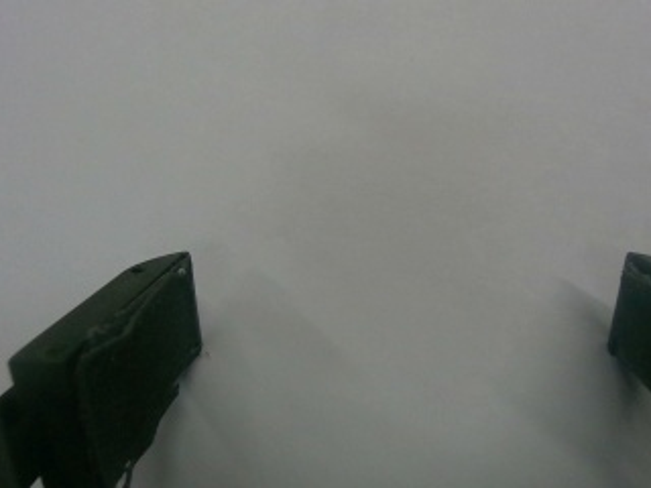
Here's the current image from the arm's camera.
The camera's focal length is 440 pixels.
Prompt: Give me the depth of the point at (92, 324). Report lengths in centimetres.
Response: Approximately 6.7 centimetres.

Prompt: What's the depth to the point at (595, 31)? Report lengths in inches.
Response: About 5.4 inches.

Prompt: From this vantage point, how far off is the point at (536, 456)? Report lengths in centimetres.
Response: That's 9.6 centimetres.

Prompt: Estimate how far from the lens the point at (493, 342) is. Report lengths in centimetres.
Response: That's 10.5 centimetres.

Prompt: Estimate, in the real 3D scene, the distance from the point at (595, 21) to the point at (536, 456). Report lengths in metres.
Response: It comes to 0.138 metres.

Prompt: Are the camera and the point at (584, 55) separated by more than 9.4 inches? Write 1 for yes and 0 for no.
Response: 0

